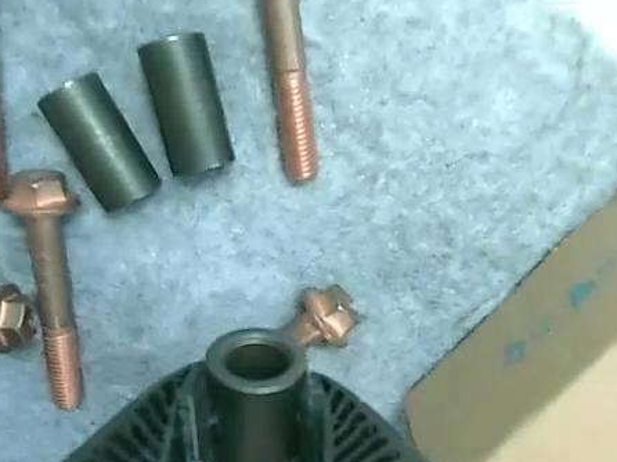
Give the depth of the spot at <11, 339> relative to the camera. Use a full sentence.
The range from the camera to the spot at <11, 339> is 0.175 metres.
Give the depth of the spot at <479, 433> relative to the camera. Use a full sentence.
The range from the camera to the spot at <479, 433> is 0.155 metres.
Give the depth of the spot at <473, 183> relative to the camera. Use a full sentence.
The range from the camera to the spot at <473, 183> is 0.182 metres.
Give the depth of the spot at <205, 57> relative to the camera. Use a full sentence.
The range from the camera to the spot at <205, 57> is 0.160 metres.
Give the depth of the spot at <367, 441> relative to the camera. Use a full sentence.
The range from the camera to the spot at <367, 441> is 0.098 metres.
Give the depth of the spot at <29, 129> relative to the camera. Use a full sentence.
The range from the camera to the spot at <29, 129> is 0.174 metres.
